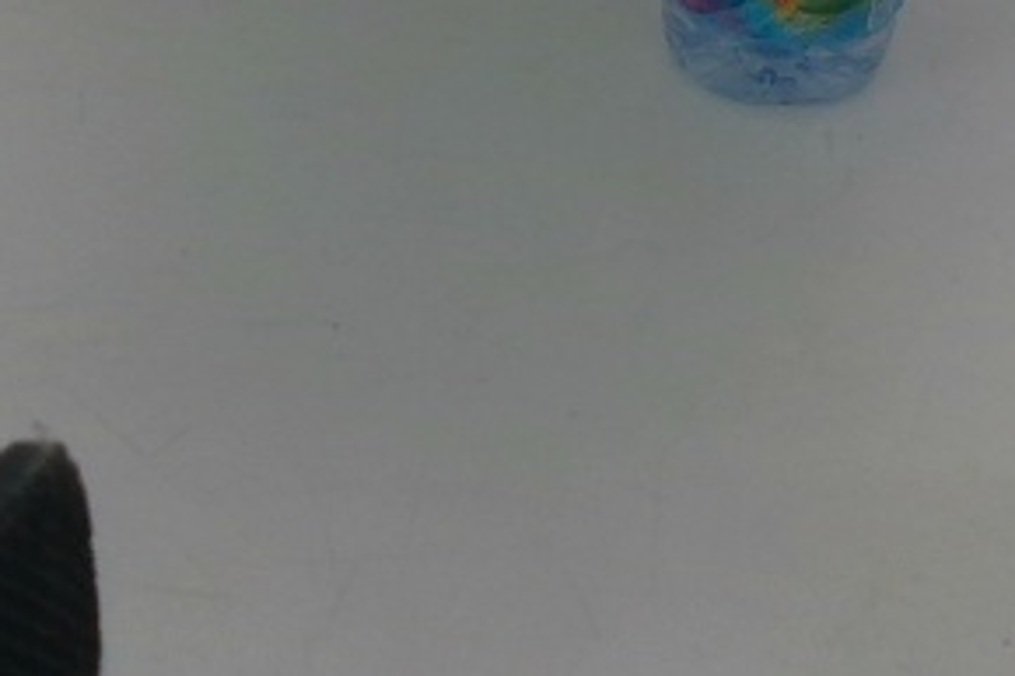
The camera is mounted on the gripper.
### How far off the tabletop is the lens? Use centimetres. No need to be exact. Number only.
25

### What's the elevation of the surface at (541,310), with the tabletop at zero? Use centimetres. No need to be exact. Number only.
0

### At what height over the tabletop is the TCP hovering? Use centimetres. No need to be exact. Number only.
16

